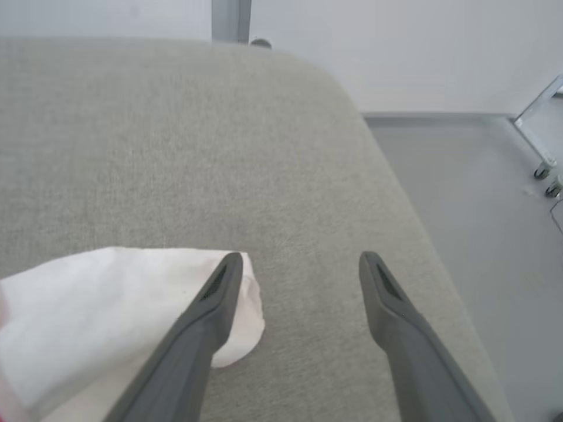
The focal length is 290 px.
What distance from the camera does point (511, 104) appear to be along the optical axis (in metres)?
0.891

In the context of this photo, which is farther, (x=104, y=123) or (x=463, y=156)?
(x=463, y=156)

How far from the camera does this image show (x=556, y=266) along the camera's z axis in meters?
0.697

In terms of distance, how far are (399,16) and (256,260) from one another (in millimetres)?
591

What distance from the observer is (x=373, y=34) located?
0.550 metres

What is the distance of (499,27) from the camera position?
620mm

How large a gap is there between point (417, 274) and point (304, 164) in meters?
0.115

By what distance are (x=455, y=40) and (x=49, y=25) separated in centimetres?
74.3

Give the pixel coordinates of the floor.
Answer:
(476, 206)

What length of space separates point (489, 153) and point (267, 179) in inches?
37.85

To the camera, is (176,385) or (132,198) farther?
(132,198)

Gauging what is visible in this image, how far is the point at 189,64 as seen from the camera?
0.262 m

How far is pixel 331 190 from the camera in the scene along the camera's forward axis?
8.58 inches

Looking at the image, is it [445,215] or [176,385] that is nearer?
[176,385]

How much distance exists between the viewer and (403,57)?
0.616 m

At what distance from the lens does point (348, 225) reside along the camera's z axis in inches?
8.03

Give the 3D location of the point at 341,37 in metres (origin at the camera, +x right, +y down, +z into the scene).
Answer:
(0.112, -0.328, 0.534)

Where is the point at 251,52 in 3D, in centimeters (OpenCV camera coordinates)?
(-3.1, -16.7, 30.2)
